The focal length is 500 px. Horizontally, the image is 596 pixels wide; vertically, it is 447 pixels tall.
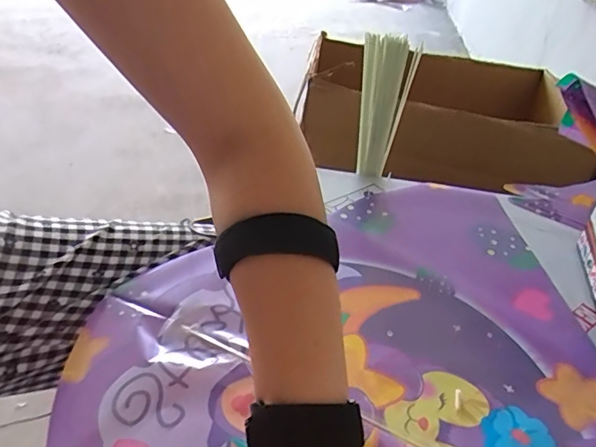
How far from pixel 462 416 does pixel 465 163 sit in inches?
30.91

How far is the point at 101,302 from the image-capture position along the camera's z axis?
0.466 meters

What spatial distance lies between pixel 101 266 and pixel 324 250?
0.930 ft

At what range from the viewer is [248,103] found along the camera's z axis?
0.931 feet

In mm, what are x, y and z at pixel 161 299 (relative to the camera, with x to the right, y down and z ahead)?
(-126, 70, 463)

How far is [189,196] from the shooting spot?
4.616 feet

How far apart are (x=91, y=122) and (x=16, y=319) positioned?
1416mm

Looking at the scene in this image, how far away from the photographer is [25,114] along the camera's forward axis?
1.664m

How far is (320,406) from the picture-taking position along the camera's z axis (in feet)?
0.855

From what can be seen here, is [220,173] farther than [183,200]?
No

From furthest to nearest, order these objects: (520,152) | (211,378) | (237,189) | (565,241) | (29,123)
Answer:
(29,123) > (520,152) > (565,241) > (211,378) > (237,189)

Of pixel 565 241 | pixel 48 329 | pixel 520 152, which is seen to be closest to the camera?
pixel 48 329

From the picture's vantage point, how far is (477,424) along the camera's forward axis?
1.274ft

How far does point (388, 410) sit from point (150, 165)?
4.227ft

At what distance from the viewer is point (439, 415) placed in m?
0.391

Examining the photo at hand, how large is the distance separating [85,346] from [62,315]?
0.048 m

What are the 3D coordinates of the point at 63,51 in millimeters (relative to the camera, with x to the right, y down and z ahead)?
(-1049, -771, 2239)

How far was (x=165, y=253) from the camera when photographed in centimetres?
52.5

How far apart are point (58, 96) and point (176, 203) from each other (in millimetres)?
731

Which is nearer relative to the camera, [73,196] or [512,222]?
[512,222]

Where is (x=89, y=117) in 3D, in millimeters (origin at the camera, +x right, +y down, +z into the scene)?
(-718, -365, 1726)

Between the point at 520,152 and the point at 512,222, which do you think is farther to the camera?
the point at 520,152

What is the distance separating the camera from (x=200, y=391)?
387 millimetres
